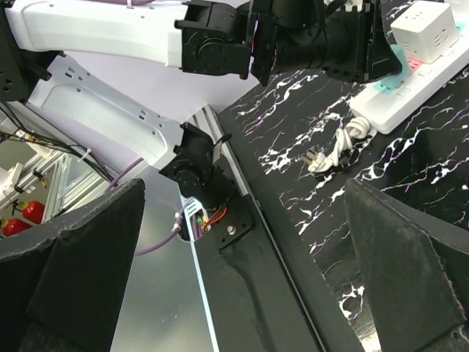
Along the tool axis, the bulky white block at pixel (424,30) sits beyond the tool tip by 13.1 inches.
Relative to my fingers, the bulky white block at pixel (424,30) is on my right.
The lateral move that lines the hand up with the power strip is 8.0 inches right.
